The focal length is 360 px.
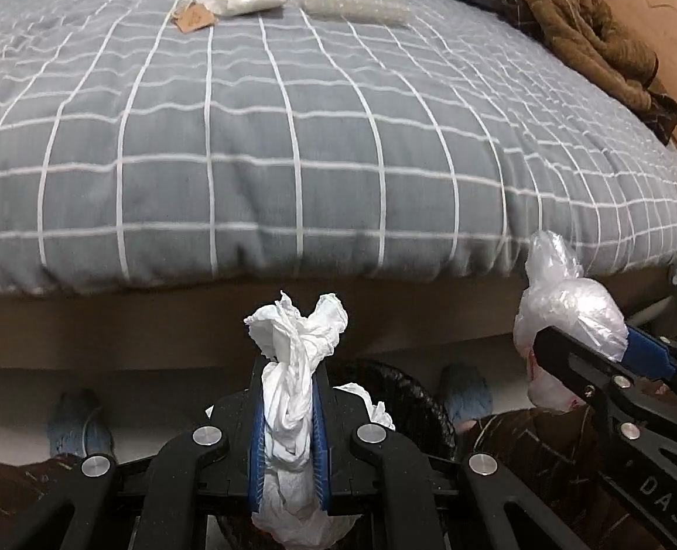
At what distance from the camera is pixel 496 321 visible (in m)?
0.43

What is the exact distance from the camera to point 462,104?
0.25 m

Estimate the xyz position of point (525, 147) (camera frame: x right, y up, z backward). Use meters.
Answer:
(0.162, 0.107, -0.264)

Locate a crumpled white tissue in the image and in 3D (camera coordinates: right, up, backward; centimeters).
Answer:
(294,413), at (-1.1, -3.7, -9.0)

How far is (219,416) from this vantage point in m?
0.08

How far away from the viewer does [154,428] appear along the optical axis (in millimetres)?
514

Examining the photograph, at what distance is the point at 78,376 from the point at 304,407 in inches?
25.22

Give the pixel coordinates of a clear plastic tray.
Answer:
(351, 0)

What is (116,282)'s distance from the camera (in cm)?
16.8

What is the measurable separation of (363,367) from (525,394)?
53.5 cm

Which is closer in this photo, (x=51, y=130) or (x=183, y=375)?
(x=51, y=130)

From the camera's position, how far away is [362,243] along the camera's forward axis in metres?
0.20

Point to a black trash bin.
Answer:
(412, 406)

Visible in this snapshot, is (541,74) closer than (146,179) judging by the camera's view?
No

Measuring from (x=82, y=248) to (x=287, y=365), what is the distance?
0.444 feet

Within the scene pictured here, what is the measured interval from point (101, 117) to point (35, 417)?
61.3 centimetres

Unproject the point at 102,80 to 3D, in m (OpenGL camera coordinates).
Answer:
(-0.157, 0.138, -0.182)

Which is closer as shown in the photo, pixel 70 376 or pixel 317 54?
pixel 317 54

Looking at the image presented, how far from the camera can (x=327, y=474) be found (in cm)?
6.7

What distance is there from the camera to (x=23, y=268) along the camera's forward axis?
0.15 metres

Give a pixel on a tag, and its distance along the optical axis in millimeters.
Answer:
(193, 18), 269 millimeters
